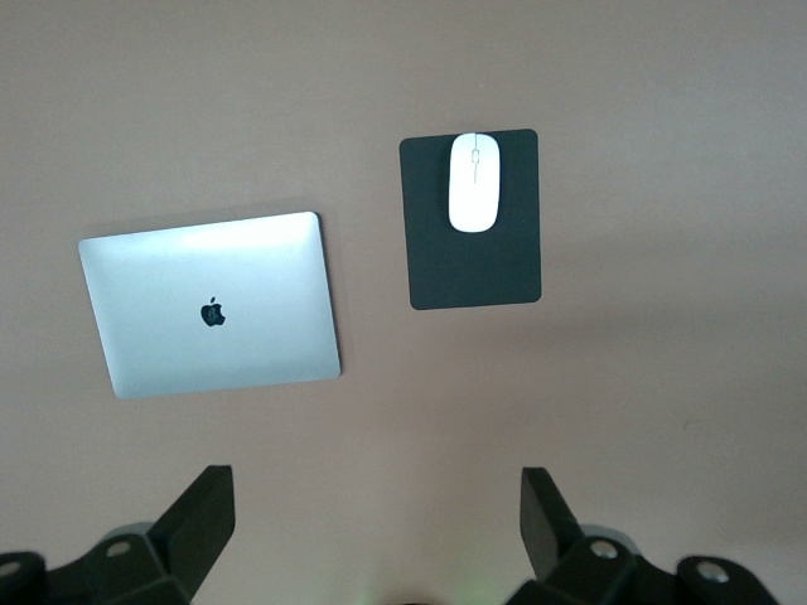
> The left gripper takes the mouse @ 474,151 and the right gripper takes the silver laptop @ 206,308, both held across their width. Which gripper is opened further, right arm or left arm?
Right arm.
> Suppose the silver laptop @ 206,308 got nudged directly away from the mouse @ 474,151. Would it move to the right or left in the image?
Left.
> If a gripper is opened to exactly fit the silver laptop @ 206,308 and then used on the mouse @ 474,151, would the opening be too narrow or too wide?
Too wide.
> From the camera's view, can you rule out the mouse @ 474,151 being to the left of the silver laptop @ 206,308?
Yes.
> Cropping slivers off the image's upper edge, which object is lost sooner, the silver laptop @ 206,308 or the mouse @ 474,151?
The mouse.
